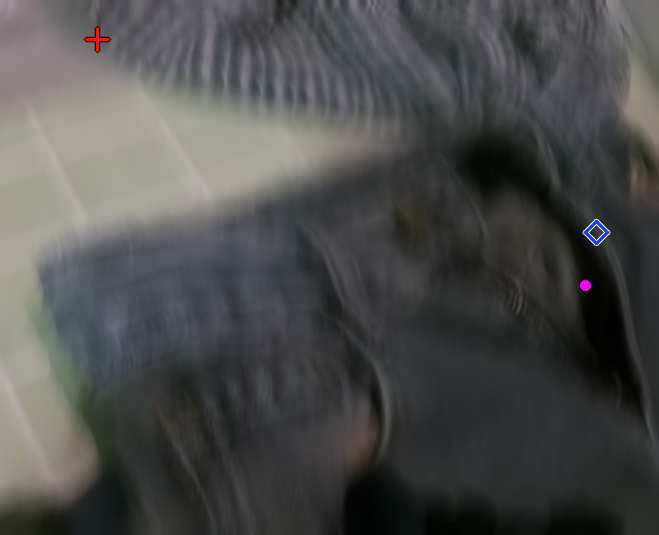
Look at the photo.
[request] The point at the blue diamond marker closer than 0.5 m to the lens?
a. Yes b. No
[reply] a. Yes
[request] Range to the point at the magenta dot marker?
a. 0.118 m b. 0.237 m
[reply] b. 0.237 m
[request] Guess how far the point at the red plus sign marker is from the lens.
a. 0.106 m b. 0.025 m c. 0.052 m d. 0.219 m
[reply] d. 0.219 m
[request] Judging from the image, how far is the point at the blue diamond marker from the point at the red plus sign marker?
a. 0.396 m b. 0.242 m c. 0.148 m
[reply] b. 0.242 m
